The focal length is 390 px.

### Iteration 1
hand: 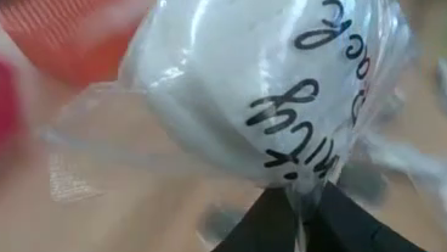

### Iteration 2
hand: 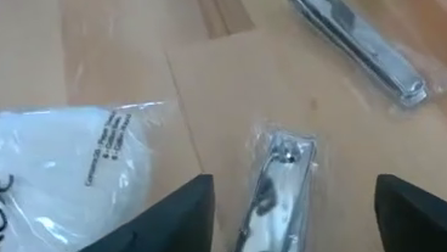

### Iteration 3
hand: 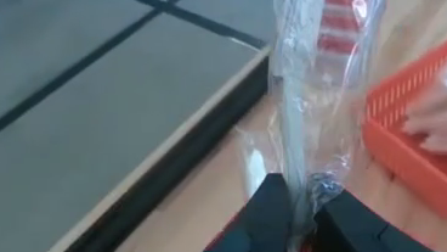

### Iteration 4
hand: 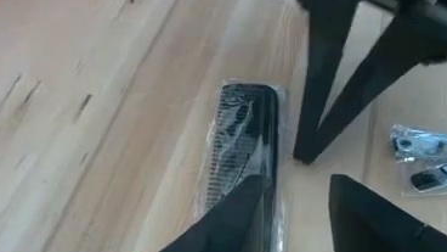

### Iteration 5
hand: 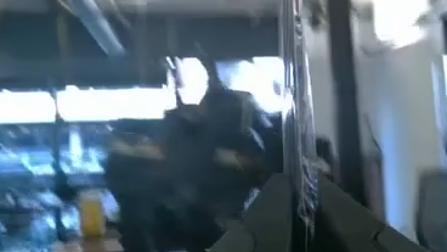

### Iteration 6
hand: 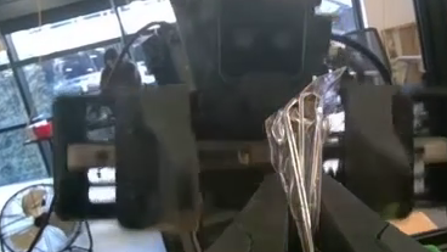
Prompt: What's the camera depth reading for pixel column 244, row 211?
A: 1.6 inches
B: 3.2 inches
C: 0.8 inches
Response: B

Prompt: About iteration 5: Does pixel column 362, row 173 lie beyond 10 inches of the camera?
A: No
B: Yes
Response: B

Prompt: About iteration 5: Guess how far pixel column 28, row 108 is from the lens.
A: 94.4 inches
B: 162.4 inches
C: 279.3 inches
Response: B

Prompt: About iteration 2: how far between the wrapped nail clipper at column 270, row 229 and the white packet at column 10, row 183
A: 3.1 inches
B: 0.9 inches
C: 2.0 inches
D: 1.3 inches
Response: A

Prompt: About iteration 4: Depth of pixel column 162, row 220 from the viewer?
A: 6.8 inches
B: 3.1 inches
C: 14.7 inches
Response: A

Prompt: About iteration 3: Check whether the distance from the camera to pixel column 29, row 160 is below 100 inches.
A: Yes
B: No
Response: A

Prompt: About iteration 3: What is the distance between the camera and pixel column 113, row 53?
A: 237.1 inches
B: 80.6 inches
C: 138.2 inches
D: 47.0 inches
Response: B

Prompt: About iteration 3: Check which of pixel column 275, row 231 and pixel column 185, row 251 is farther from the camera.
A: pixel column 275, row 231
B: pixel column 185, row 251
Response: B

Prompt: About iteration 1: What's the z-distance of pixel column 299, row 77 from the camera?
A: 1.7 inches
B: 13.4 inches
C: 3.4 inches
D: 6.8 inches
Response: C

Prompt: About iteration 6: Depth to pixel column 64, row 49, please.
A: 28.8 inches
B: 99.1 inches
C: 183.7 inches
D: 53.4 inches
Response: C

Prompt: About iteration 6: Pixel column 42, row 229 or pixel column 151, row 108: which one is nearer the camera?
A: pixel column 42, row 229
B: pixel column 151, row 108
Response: B

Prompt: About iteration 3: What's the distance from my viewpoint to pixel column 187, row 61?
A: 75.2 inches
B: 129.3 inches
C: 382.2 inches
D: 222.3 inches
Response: A

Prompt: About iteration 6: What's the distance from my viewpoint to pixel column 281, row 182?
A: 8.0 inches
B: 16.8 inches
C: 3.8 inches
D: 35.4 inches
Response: C

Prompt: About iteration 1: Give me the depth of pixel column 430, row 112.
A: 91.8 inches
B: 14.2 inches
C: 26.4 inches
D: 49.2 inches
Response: B

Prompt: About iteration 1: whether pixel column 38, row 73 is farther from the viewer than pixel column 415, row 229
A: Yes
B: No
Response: A

